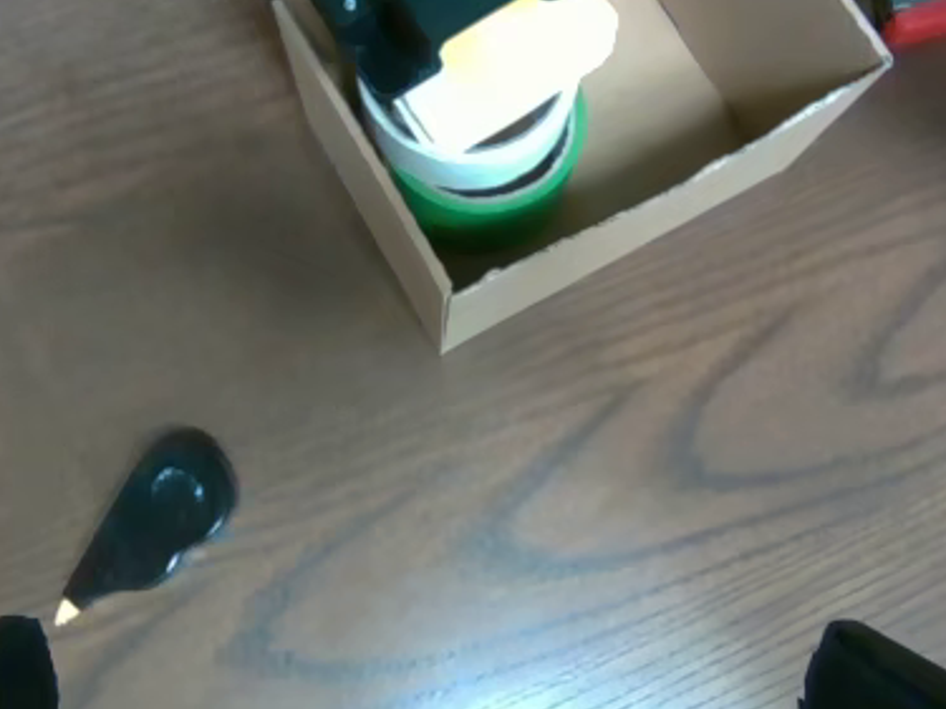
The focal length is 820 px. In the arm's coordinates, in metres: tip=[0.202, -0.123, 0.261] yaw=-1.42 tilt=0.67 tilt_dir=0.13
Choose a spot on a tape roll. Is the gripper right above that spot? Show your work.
Tape roll: at (498, 162)
Going straight down, the gripper lands at: (410, 583)
Offset right in the image ~ 0.031 m
Offset up in the image ~ 0.156 m
Image right, in the arm's axes = (cos(yaw), sin(yaw)) = (cos(-1.42), sin(-1.42)) = (0.150, -0.989)
Image up, in the arm's axes = (-sin(yaw), cos(yaw)) = (0.989, 0.150)
Move = offset right * image right + offset up * image up = 0.031 * (0.150, -0.989) + 0.156 * (0.989, 0.150) = (0.159, -0.007) m
New position = tip + move = (0.202, -0.123) + (0.159, -0.007) = (0.361, -0.130) m
Distance to move = sqrt(0.159**2 + (-0.007)**2) = 0.159 m
Lined up (within 0.02 m)? 0.159 >= 0.02, so no
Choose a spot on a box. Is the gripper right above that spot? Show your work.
Box: at (750, 56)
Going straight down, the gripper lands at: (410, 583)
Offset right in the image ~ 0.151 m
Offset up in the image ~ 0.233 m
Image right, in the arm's axes = (cos(yaw), sin(yaw)) = (cos(-1.42), sin(-1.42)) = (0.150, -0.989)
Image up, in the arm's axes = (-sin(yaw), cos(yaw)) = (0.989, 0.150)
Move = offset right * image right + offset up * image up = 0.151 * (0.150, -0.989) + 0.233 * (0.989, 0.150) = (0.253, -0.114) m
New position = tip + move = (0.202, -0.123) + (0.253, -0.114) = (0.455, -0.237) m
Distance to move = sqrt(0.253**2 + (-0.114)**2) = 0.277 m
Lined up (within 0.02 m)? 0.277 >= 0.02, so no
